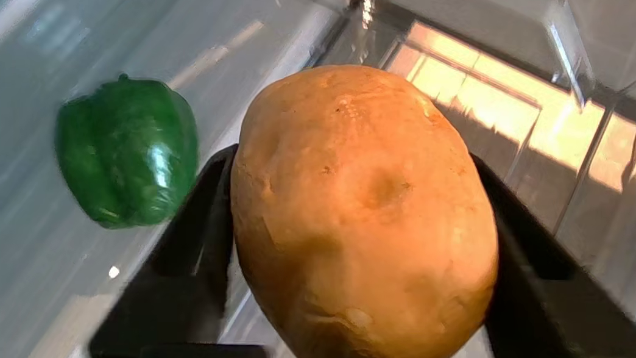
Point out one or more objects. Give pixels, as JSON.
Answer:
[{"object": "clear drawer wall", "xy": [502, 104]}]

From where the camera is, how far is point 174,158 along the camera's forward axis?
0.749 feet

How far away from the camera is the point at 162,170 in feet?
0.73

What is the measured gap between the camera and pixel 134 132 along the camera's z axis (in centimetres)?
21.8

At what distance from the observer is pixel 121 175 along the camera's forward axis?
0.716 ft

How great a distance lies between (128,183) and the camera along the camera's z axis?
8.61 inches
